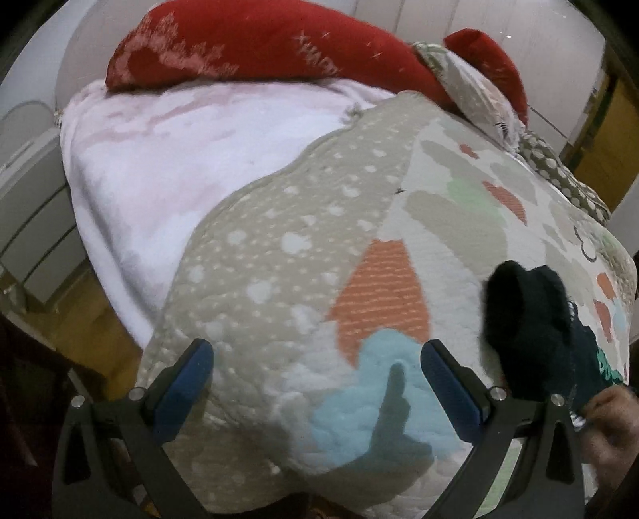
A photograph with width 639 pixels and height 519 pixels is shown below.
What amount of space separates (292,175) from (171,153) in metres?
0.135

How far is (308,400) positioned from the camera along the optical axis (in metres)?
0.109

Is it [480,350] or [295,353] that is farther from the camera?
[480,350]

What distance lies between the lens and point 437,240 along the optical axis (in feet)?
0.634

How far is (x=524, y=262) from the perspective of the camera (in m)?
0.207

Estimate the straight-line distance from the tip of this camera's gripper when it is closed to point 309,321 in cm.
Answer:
1.1

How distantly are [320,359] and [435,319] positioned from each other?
84 mm

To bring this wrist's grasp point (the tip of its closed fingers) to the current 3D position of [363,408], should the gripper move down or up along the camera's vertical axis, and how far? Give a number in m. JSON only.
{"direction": "down", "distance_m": 0.038}

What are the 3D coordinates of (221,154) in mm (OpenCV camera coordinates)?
(-97, -115, 217)

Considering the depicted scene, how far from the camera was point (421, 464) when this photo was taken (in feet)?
0.319

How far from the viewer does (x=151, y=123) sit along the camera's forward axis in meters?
0.260

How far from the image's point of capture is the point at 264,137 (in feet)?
0.821

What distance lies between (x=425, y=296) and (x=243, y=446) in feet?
0.483

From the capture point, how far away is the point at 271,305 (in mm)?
124

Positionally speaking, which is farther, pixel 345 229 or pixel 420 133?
pixel 420 133

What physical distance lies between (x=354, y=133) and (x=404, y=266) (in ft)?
0.659

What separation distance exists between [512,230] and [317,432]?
1.020 ft

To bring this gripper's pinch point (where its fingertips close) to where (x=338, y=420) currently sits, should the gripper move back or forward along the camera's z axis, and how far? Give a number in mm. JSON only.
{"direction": "back", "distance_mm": 23}

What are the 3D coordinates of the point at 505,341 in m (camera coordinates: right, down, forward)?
(0.136, 0.053, 0.134)

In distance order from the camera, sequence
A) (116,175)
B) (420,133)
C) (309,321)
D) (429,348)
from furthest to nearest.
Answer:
(420,133)
(116,175)
(309,321)
(429,348)

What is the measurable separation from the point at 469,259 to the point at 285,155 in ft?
0.658

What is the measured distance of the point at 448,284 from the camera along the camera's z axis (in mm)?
168

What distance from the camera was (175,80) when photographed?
36.6 centimetres

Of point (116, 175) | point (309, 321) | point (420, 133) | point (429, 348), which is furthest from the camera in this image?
point (420, 133)

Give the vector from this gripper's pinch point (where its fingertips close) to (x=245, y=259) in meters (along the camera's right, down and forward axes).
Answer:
(-0.040, -0.039, 0.005)

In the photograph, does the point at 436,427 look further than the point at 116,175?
No

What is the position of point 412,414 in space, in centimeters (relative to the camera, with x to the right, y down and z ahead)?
(5.3, 8.2, 11.3)
